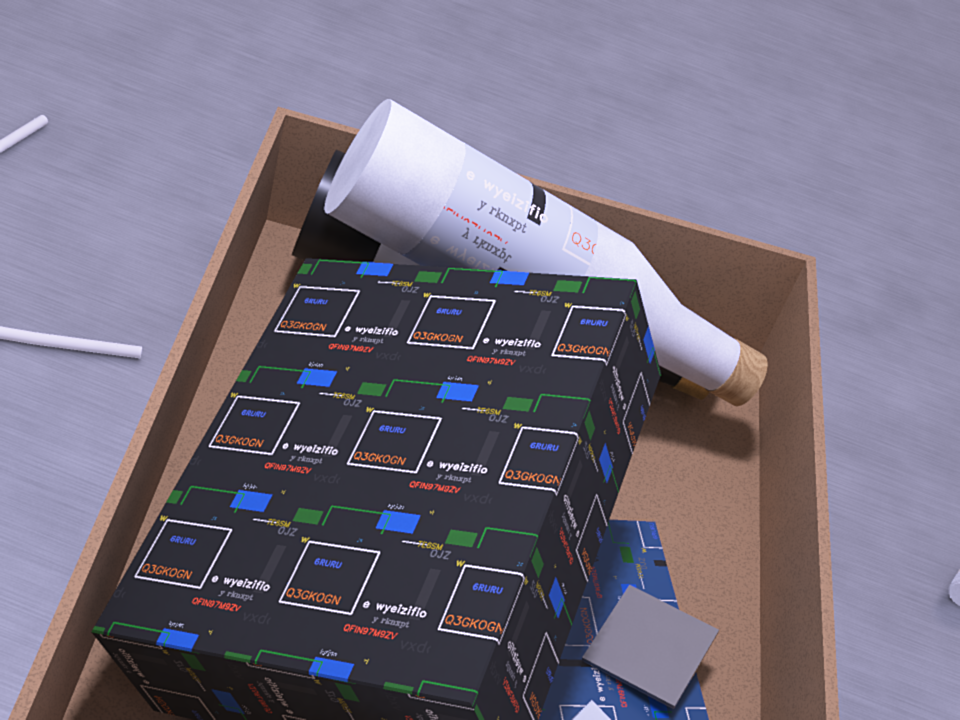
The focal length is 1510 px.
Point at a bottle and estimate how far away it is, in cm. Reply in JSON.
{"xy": [516, 231], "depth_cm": 69.3}
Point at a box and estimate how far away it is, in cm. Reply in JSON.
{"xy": [392, 500], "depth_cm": 57.3}
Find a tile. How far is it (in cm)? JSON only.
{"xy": [651, 646], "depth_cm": 66.8}
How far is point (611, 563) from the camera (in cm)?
71.0
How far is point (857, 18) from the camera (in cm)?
120.4
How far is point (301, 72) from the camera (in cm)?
96.5
